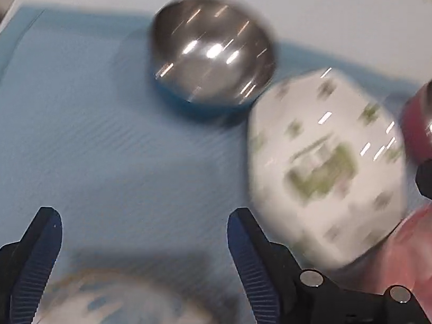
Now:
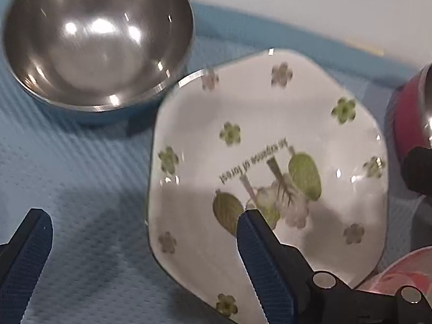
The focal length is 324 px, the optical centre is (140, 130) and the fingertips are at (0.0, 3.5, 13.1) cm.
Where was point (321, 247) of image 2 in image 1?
[358, 212]
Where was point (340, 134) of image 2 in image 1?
[369, 129]
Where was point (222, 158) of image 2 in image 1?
[291, 144]
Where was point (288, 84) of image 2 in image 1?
[332, 94]
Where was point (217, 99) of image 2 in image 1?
[287, 104]
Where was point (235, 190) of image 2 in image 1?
[300, 167]
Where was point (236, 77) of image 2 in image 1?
[299, 89]
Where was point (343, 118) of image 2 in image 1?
[371, 118]
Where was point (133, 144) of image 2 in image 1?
[231, 133]
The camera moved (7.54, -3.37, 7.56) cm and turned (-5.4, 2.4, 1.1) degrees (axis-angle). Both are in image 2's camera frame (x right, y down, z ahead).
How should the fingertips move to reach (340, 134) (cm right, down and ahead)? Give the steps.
Same point in image 1: (369, 129)
Lens distortion: too large to triangulate
Depth ≈ 20.3 cm
Right of the camera ≈ 14.6 cm
Down from the camera ≈ 0.3 cm
From the fingertips = (right, down, depth) − fingertips = (14.6, 0.3, 20.3) − (0.0, 3.5, 13.1) = (14.6, -3.2, 7.2) cm
Is that point where the fingertips would close? no
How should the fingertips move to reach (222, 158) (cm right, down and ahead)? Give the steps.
Same point in image 1: (291, 144)
Lens distortion: too large to triangulate
Depth ≈ 20.1 cm
Right of the camera = (x − centre x) × depth ÷ focal length = (222 − 140) × 20.1 ÷ 324 = 5.1 cm
Down from the camera = (y − centre y) × depth ÷ focal length = (158 − 130) × 20.1 ÷ 324 = 1.7 cm
From the fingertips = (right, down, depth) − fingertips = (5.1, 1.7, 20.1) − (0.0, 3.5, 13.1) = (5.1, -1.8, 7.0) cm
Is that point where the fingertips would close? no
